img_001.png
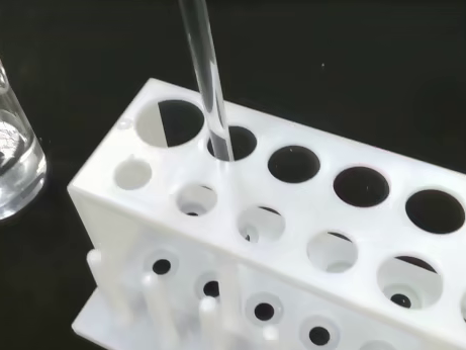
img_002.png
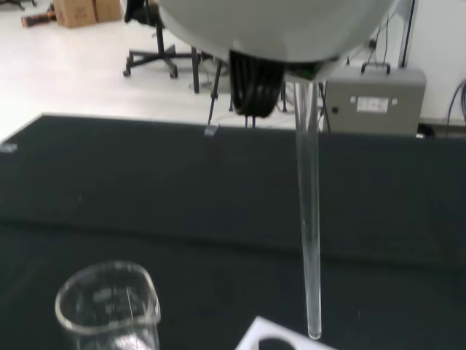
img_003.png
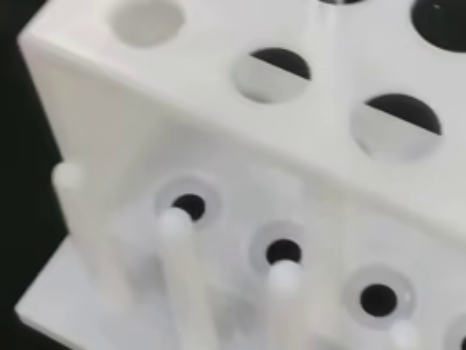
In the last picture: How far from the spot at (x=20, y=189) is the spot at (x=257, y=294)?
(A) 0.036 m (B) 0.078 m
B
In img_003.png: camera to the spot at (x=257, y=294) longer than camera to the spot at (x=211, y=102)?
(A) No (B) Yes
B
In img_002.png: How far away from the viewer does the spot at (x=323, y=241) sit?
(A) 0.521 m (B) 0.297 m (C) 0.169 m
A
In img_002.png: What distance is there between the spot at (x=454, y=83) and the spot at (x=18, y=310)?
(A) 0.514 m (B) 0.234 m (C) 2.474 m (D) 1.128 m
C
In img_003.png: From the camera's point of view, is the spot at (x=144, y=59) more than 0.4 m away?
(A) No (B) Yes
A
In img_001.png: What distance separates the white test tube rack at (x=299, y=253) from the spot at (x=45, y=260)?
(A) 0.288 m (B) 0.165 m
B
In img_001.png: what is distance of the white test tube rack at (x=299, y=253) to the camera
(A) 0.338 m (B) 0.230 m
B
